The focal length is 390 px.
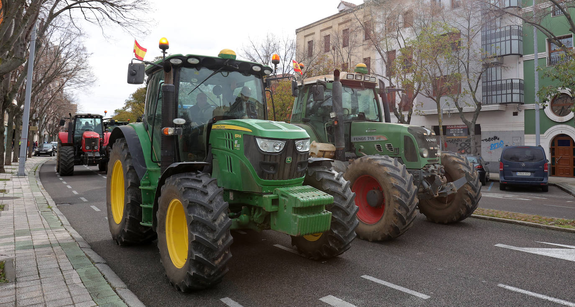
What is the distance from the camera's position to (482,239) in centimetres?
662

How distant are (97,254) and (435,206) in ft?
20.5

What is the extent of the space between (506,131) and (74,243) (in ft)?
82.7

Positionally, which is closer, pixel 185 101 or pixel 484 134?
pixel 185 101

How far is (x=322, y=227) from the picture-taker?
4.36 meters

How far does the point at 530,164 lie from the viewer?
15.5 meters

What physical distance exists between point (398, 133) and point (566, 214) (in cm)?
566

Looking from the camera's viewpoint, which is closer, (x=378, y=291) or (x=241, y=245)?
(x=378, y=291)

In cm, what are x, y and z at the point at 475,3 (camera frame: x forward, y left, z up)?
(2214, -1078, 861)

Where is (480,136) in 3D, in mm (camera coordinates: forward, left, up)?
(25625, -12809, 1110)

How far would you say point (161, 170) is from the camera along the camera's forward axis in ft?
16.8

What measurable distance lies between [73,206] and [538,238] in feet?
34.6

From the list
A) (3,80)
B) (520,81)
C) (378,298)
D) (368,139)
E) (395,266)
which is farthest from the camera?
(520,81)

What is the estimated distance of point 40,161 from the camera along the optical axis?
3191 centimetres

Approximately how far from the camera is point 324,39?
34500 mm

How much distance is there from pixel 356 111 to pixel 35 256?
19.9 feet

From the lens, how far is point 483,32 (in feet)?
79.4

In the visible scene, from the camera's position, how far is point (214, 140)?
490 cm

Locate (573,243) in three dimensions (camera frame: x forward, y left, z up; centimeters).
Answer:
(627, -463, -147)

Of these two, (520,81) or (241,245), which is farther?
(520,81)

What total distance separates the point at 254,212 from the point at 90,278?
1999 mm

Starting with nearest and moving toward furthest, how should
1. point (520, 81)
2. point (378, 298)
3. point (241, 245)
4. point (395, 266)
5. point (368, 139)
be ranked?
point (378, 298)
point (395, 266)
point (241, 245)
point (368, 139)
point (520, 81)

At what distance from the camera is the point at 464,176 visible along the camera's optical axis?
746cm
